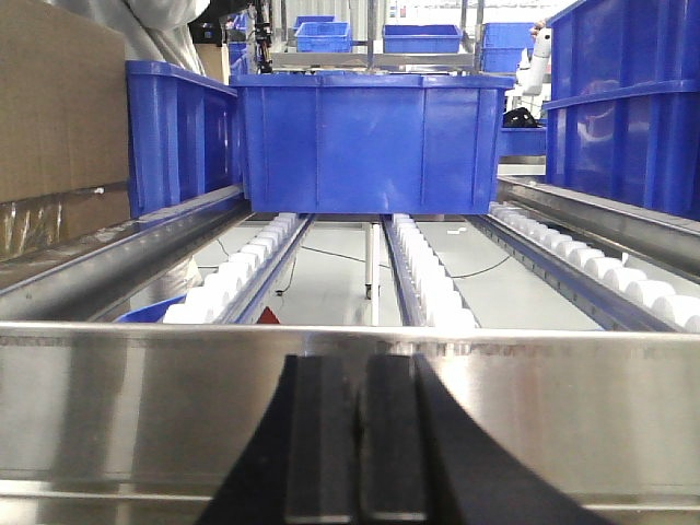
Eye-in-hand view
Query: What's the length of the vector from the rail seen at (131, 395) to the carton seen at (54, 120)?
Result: Around 0.318 metres, point to point.
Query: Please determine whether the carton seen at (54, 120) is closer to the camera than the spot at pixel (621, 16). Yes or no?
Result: Yes.
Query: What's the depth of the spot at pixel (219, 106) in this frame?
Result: I'd say 0.796 metres.
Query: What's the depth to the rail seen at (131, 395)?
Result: It's roughly 0.221 metres from the lens.
